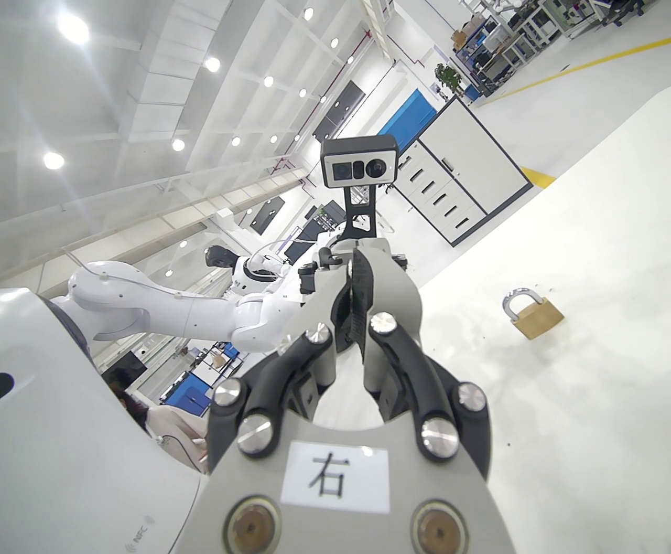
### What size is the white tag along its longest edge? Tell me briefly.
Estimated 2.2 cm.

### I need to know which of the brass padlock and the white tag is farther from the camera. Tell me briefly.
The brass padlock lies farther out.

